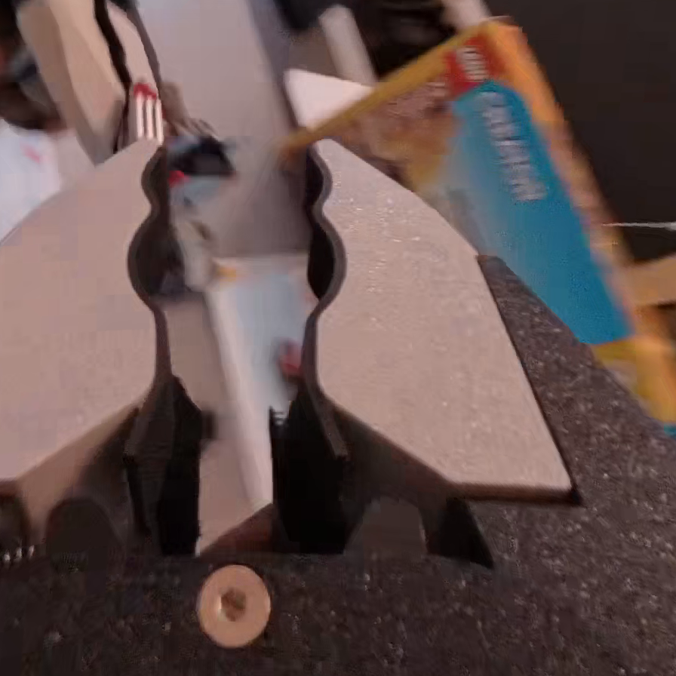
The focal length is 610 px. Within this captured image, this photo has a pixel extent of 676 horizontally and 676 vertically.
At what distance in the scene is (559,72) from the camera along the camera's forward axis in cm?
45.1

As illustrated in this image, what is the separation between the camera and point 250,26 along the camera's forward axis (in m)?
0.493

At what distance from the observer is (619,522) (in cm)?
7.2

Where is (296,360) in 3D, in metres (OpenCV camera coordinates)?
(-0.032, 0.009, 0.433)

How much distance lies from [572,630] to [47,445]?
5.2cm

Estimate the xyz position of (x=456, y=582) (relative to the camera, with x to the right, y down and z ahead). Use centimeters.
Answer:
(0.9, 1.9, 6.1)

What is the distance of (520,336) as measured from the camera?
8.8cm

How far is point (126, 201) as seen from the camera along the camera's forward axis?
0.323 feet

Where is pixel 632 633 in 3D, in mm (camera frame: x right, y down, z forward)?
(24, 23, 65)

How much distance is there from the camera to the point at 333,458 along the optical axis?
0.080 metres

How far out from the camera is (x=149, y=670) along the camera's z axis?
0.172 ft

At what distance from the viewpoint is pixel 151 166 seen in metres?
0.107

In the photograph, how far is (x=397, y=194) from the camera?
0.109 metres
